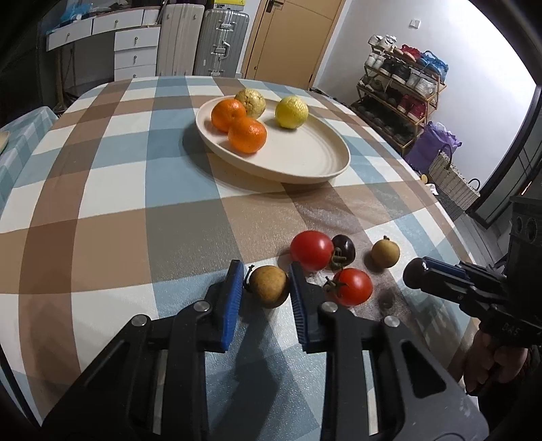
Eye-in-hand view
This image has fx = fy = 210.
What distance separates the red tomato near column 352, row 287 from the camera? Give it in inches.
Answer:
Roughly 4.9 inches
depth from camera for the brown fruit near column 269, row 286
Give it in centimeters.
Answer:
Roughly 11.2 centimeters
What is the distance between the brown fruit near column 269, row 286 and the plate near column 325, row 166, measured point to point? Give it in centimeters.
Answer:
Roughly 18.5 centimeters
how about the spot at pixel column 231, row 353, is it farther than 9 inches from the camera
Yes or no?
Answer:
No
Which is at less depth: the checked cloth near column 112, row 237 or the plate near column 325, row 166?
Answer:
The checked cloth
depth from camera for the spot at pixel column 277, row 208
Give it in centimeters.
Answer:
Roughly 18.8 centimeters
